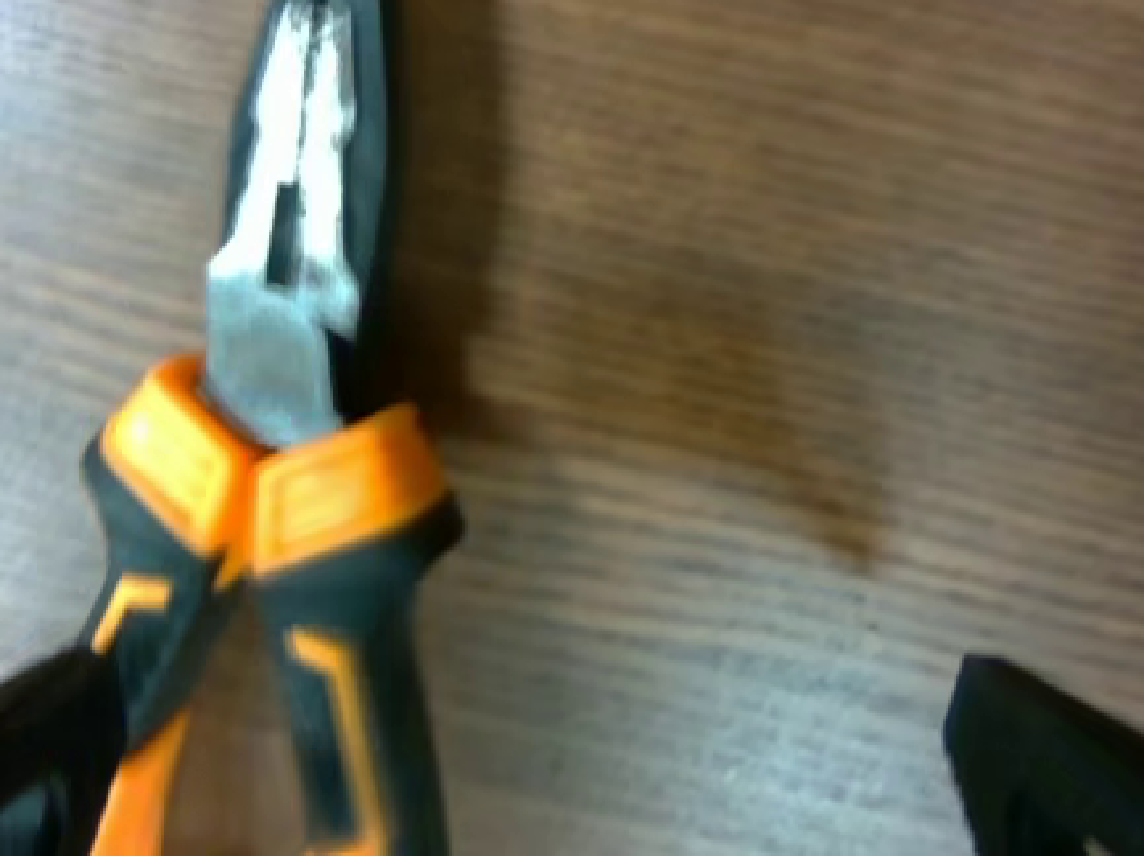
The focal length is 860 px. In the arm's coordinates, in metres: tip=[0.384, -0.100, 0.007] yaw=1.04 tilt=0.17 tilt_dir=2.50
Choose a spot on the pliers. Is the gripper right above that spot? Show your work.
Pliers: pixel (260, 468)
Going straight down, the gripper lands at: (533, 600)
Error right in the picture ≈ -0.029 m
Error up in the picture ≈ 0.024 m
Picture right, in the arm's axes = (cos(yaw), sin(yaw)) = (cos(1.04), sin(1.04)) = (0.506, 0.862)
Picture up, in the arm's axes = (-sin(yaw), cos(yaw)) = (-0.862, 0.506)
Move = error right × picture right + error up × picture up = -0.029 × (0.506, 0.862) + 0.024 × (-0.862, 0.506) = (-0.035, -0.013) m
Target = tip + move = (0.384, -0.100) + (-0.035, -0.013) = (0.349, -0.113) m
Distance to move = √((-0.035)² + (-0.013)²) = 0.037 m
Lined up (within 0.02 m)? 0.037 ≥ 0.02, so no
